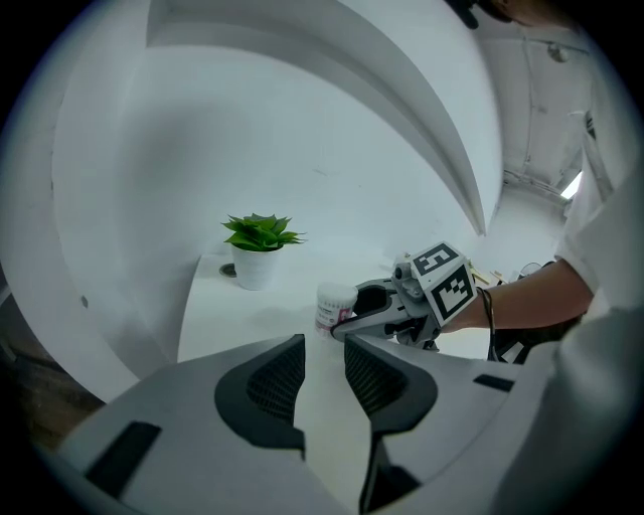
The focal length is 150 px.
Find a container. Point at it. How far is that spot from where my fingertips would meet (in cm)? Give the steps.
Where the fingertips would meet: at (334, 329), depth ≈ 11.0 cm
Container: at (336, 304), depth ≈ 18.2 cm
Ahead = object depth − fingertip depth = 18.2 − 11.0 = 7.2 cm
Right of the fingertips ≈ 0.8 cm
Down from the fingertips ≈ 0.2 cm
Straight-line distance = √(ahead² + right² + down²) = √(7.2² + 0.8² + 0.2²) = 7.2 cm
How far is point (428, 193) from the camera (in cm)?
77.8
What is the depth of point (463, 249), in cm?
202.1
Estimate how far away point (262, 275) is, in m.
0.291
